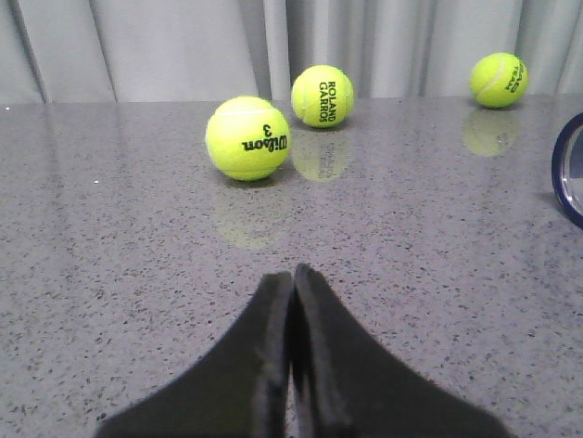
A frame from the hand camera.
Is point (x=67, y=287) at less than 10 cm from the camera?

nope

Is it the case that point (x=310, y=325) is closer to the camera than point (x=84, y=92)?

yep

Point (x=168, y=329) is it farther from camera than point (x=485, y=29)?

nope

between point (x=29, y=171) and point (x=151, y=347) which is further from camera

point (x=29, y=171)

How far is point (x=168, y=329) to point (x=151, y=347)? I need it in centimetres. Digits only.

1.2

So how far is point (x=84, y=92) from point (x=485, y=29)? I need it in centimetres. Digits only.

54.7

